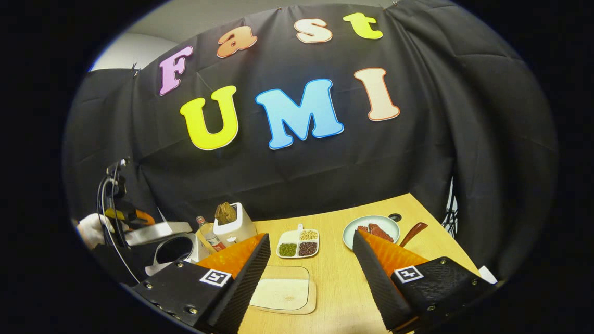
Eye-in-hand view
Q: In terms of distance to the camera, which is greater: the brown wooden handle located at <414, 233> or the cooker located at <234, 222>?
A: My answer is the cooker.
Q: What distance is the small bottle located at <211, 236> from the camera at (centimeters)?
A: It's about 52.0 centimeters away.
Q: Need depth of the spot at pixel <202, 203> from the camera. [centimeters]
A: Estimated at 82.7 centimeters.
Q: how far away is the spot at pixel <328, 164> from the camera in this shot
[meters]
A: It's about 0.751 meters away.
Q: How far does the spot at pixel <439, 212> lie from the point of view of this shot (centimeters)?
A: About 68.4 centimeters.
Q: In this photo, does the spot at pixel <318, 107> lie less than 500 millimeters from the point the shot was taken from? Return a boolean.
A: False
